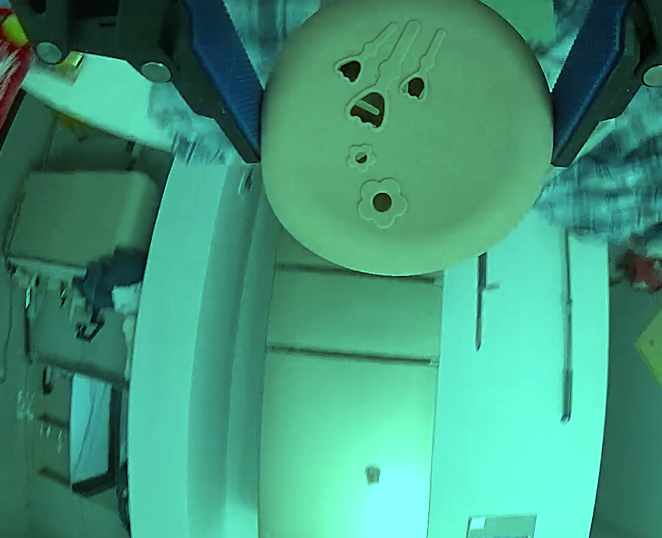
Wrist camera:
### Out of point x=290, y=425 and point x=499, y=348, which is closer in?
Point x=290, y=425 is nearer the lens.

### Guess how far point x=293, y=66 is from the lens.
Depth: 9.4 cm.

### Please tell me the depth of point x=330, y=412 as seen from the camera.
Estimated at 117.5 cm.

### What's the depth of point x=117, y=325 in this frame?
I'd say 177.2 cm.

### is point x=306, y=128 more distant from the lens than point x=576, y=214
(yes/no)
No.

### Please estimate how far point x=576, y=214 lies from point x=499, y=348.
Around 126.5 cm, point to point.

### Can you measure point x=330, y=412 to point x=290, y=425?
That's roughly 12.7 cm.

